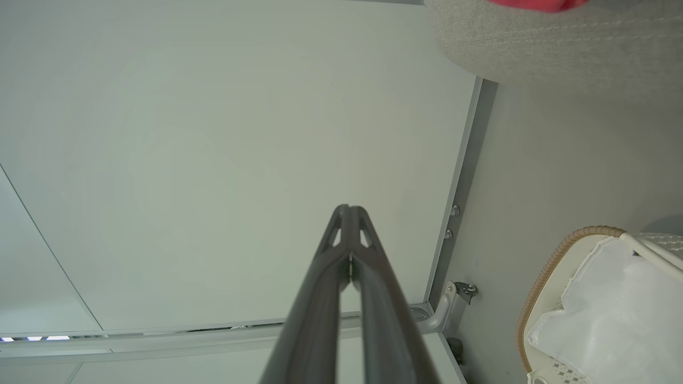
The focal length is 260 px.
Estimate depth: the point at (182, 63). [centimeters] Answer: 54.9 cm
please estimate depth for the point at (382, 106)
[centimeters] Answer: 64.6 cm
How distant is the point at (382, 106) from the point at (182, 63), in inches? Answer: 18.0 in
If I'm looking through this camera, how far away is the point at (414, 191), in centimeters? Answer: 77.0 cm
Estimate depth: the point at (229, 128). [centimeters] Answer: 62.3 cm
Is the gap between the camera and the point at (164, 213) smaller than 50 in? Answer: Yes
